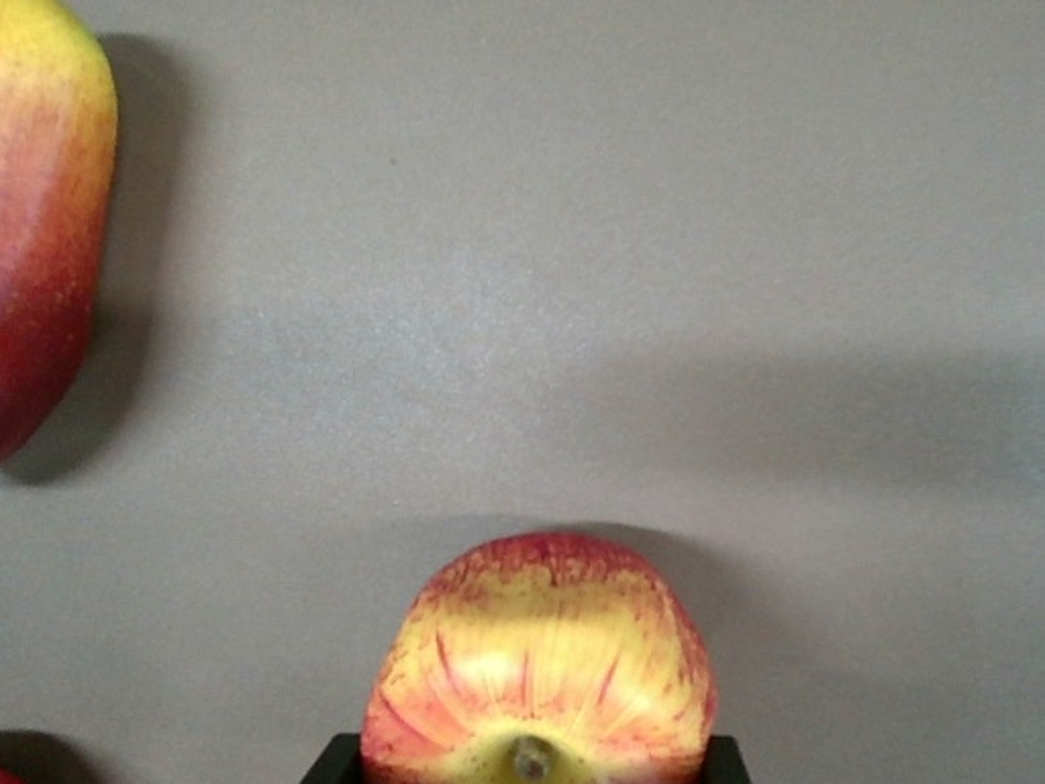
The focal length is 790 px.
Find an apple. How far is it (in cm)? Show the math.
Location: (541, 709)
Endpoints: (370, 704), (700, 760)
Apparent size = √((700 - 370)² + (760 - 704)²) = 335 px
Physical size ≈ 5.9 cm
Distance from the camera = focal length · physical size / apparent size = 790 · 5.9 / 335 = 13.9 cm
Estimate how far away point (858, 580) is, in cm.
19.0
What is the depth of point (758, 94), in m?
0.179
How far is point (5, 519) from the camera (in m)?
0.221
